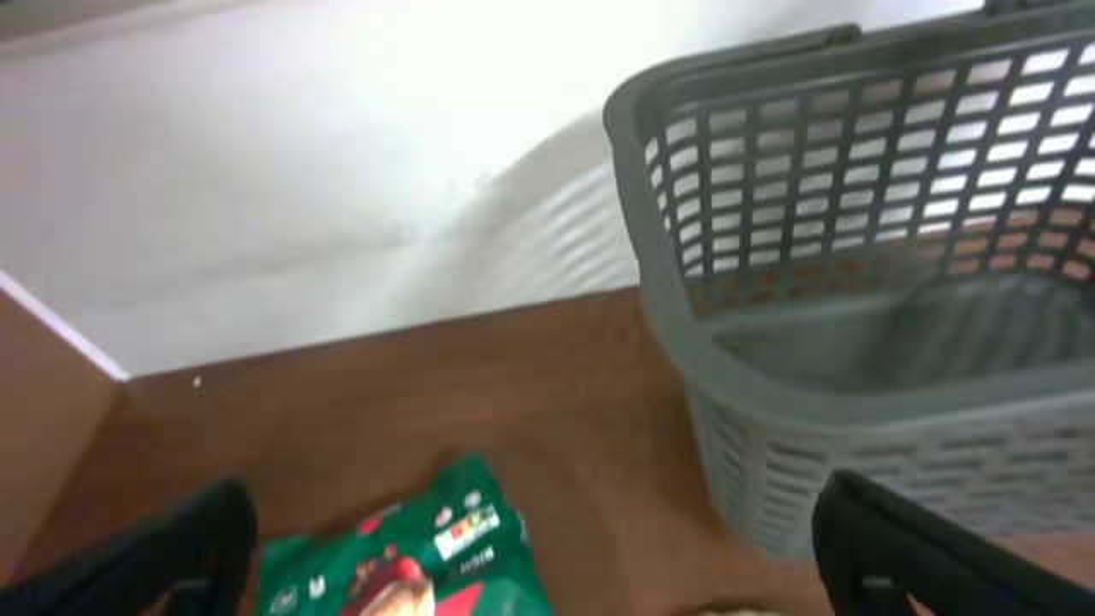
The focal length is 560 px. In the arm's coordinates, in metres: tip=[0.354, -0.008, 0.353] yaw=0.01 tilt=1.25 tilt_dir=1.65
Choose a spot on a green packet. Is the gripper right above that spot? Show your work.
Green packet: pixel (435, 558)
Spot straight below the gripper: below the image
Gap right in the image ~ -0.136 m
Gap up in the image ~ 0.109 m
Image right, in the arm's axes = (cos(yaw), sin(yaw)) = (cos(0.01), sin(0.01)) = (1.000, 0.010)
Image up, in the arm's axes = (-sin(yaw), cos(yaw)) = (-0.010, 1.000)
Move = gap right * image right + gap up * image up = -0.136 * (1.000, 0.010) + 0.109 * (-0.010, 1.000) = (-0.137, 0.108) m
Goal = tip + move = (0.354, -0.008) + (-0.137, 0.108) = (0.217, 0.100) m
Length of the move = sqrt((-0.137)**2 + 0.108**2) = 0.174 m
Lined up (within 0.02 m)? 0.174 >= 0.02, so no
